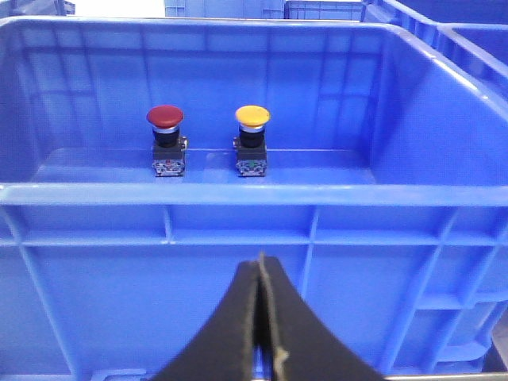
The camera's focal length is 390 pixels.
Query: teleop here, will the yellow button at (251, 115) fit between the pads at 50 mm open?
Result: Yes.
